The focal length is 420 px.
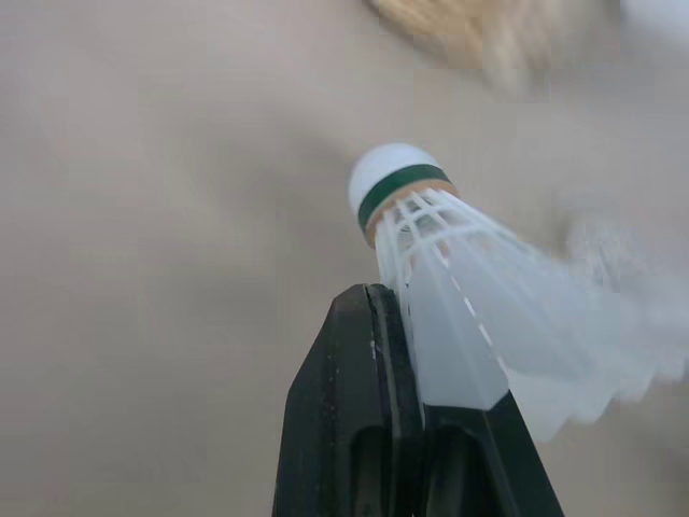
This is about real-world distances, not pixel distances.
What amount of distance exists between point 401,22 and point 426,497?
331 mm

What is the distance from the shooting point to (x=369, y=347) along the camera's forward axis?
64mm

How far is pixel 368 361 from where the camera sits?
62 mm

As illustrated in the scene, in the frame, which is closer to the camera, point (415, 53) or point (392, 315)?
point (392, 315)

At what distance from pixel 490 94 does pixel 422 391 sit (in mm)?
310

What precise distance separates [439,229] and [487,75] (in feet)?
0.88

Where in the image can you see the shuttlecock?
[453,279]

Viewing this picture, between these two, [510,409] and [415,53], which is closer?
[510,409]

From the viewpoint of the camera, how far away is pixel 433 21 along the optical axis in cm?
30.0

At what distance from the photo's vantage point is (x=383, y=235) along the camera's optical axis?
96 millimetres

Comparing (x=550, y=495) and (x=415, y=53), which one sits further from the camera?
(x=415, y=53)

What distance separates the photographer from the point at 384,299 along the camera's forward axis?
2.94 inches

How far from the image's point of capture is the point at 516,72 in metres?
0.30

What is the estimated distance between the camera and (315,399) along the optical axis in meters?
0.06

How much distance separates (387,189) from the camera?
0.10 m

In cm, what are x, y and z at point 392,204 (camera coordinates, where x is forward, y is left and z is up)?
(9.7, -1.0, 1.3)

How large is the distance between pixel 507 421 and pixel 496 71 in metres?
0.31

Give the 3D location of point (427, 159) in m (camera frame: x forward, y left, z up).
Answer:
(0.104, -0.020, 0.025)
